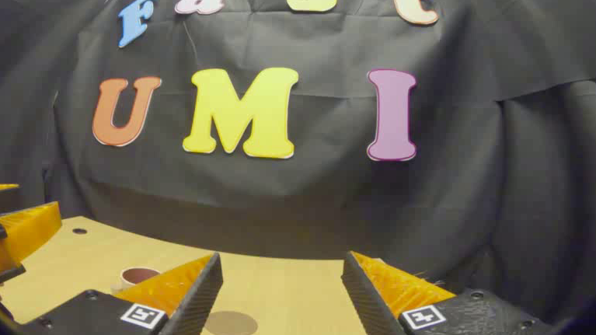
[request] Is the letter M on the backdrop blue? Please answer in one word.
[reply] No
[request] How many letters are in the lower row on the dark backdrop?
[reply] There are three letters in the lower row.
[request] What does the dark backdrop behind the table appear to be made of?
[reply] Fabric
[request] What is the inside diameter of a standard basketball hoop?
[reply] 18 inches (about 46 cm)
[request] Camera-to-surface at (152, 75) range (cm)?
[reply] The distance from the camera to the surface at (152, 75) is 74.7 centimetres.
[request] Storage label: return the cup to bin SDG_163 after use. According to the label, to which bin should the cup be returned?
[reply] The cup should be returned to bin SDG_163.
